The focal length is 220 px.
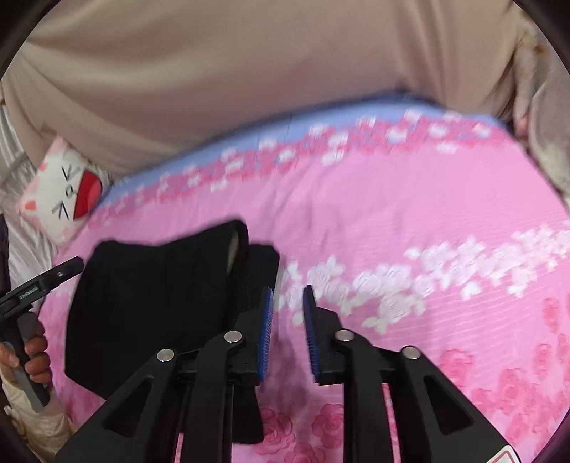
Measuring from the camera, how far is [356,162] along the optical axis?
0.951ft

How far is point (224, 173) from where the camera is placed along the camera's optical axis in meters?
0.388

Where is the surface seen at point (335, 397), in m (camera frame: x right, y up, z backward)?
(0.035, -0.112, -0.125)

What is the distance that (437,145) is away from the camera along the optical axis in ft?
0.879

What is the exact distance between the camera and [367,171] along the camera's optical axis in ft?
0.890

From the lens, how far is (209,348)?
0.072 m

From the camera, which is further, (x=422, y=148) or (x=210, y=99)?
(x=210, y=99)

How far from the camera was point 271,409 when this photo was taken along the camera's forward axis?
0.424 ft

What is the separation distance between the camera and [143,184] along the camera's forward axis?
1.757ft

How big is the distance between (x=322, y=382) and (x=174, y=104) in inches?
19.21

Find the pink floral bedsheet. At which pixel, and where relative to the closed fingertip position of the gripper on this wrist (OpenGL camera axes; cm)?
[410,221], offset (12.7, 5.6, -7.2)

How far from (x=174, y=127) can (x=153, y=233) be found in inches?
10.44

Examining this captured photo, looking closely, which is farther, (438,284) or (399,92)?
(399,92)

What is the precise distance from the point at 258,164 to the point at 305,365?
1.066 ft

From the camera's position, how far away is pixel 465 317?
124 millimetres

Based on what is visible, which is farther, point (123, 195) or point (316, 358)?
point (123, 195)

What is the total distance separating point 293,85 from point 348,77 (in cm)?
10.5

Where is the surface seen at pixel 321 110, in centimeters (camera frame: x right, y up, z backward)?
(7.6, 27.8, -41.3)

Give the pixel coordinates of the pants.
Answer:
(160, 306)
